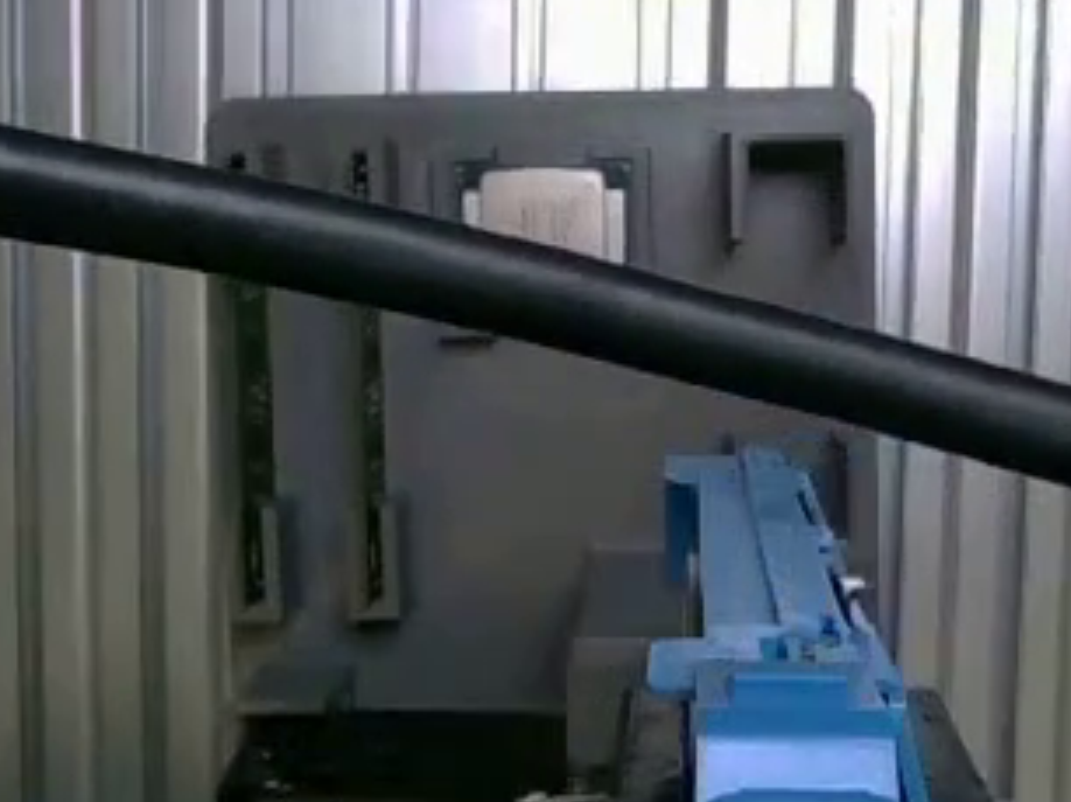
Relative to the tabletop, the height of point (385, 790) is 7.3 cm.
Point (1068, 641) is 0.0 cm above the tabletop.
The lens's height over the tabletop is 44.0 cm.
